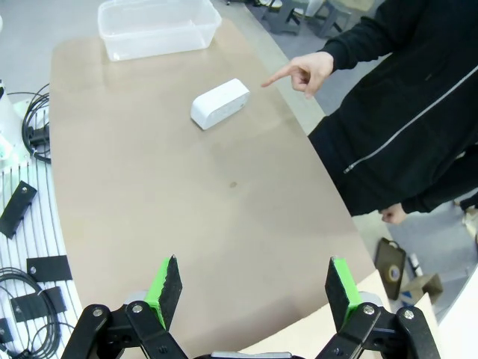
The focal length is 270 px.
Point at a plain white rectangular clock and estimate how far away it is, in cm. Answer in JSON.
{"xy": [219, 103], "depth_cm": 55.1}
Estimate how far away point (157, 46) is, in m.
0.626
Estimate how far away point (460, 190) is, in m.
0.494
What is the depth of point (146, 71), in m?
0.630
